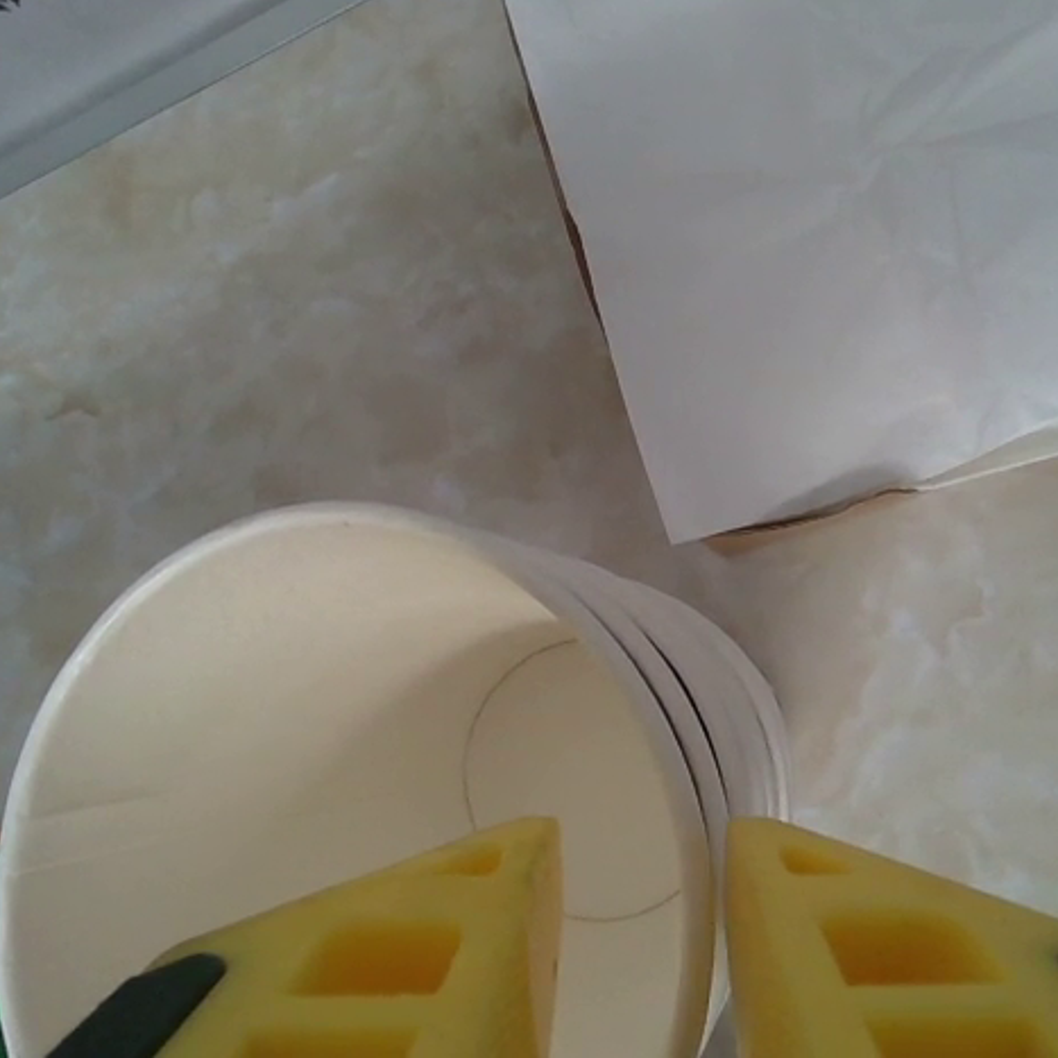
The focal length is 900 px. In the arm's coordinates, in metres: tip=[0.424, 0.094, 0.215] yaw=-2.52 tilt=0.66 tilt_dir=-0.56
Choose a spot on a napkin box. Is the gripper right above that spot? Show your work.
Napkin box: pixel (932, 220)
Where the gripper would land: (815, 725)
Offset right in the image ≈ 0.041 m
Offset up in the image ≈ 0.145 m
Image right, in the arm's axes = (cos(yaw), sin(yaw)) = (cos(-2.52), sin(-2.52)) = (-0.813, -0.582)
Image up, in the arm's axes = (-sin(yaw), cos(yaw)) = (0.582, -0.813)
Move = offset right × image right + offset up × image up = 0.041 × (-0.813, -0.582) + 0.145 × (0.582, -0.813) = (0.051, -0.142) m
Goal = tip + move = (0.424, 0.094) + (0.051, -0.142) = (0.475, -0.048) m
Distance to move = √(0.051² + (-0.142)²) = 0.151 m
Lined up (within 0.02 m)? 0.151 ≥ 0.02, so no
